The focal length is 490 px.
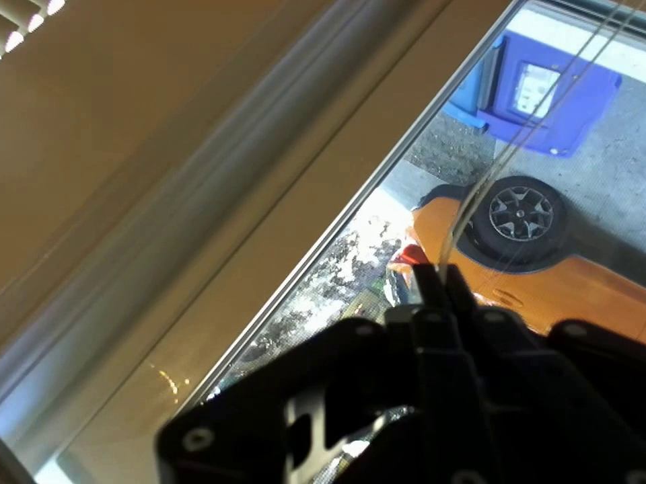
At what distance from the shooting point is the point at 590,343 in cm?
11.2

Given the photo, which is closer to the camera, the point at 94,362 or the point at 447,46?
the point at 94,362

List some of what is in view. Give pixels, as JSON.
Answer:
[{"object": "orange car", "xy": [609, 295]}]

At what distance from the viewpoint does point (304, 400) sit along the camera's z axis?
9.8 cm

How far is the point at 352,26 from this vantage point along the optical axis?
0.955 feet

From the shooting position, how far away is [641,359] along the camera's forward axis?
0.349 ft

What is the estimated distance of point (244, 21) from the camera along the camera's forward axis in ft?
0.89

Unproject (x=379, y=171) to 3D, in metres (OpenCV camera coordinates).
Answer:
(0.033, -0.041, 0.286)

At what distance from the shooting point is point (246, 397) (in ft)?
0.32

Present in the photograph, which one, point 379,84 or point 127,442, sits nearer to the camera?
point 127,442

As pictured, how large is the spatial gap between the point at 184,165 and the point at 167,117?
0.084 feet

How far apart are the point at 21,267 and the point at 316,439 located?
18.7 cm

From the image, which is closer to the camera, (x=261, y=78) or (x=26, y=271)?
(x=26, y=271)

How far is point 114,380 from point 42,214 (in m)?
0.09

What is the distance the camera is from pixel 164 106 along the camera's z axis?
0.838ft

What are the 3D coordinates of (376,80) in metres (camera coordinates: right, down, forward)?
(0.033, -0.099, 0.301)

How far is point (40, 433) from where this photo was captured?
246 mm

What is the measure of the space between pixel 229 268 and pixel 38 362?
99mm
